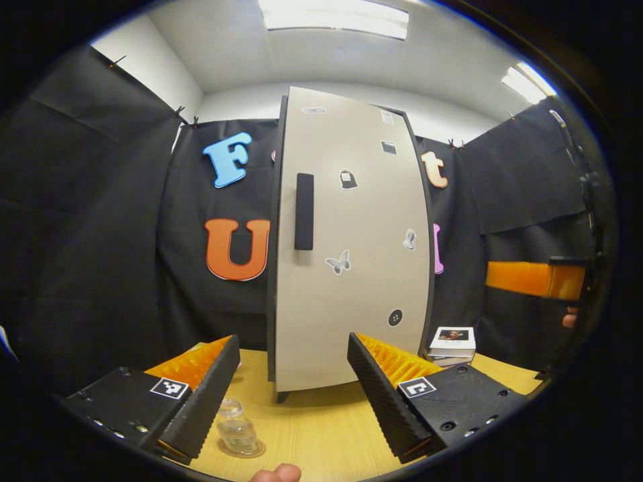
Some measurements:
Which sits closer to the camera, point x=245, y=84 or the cabinet door located at x=351, y=242, in this frame? Answer: cabinet door located at x=351, y=242
From this vantage point, how far off is point x=240, y=294? Report lengths in metres. Answer: 0.790
How far does point x=299, y=153 lie from the point of view of this shot? Report lengths in metres. Answer: 0.354
Camera-to-point x=394, y=237 range? Report lengths in metres. Answer: 0.415
Tell me how far it is between point x=240, y=294 and the cabinet door located at x=351, y=242. Report lengths in metres. Answer: 0.611
Determine whether point x=213, y=161 is located at a distance greater than 1.9 metres from the camera. Answer: no
Could you estimate how far point x=222, y=87 is from the camera? Report lengths in metres. Answer: 1.412
Work out how far point x=380, y=284 is from the camera's viewpoint. Report lengths in metres. Answer: 0.388
